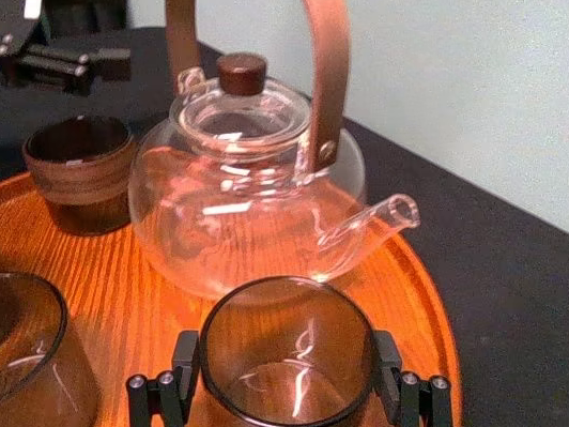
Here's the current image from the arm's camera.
[INFO] depth at the tray at x=140, y=276: 26.6 centimeters
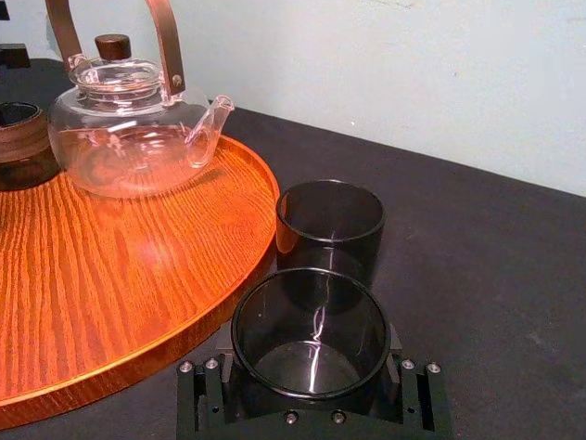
[INFO] depth at the spot at pixel x=361, y=47: 40.9 centimeters
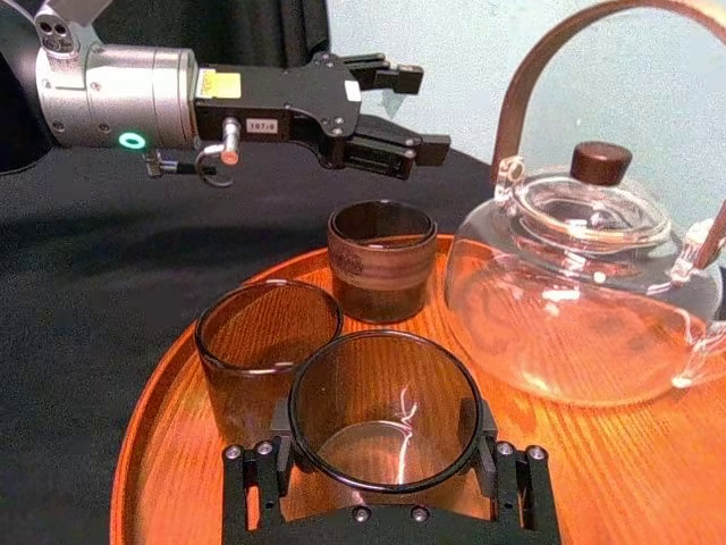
[INFO] depth at the spot at pixel x=276, y=200: 48.1 centimeters
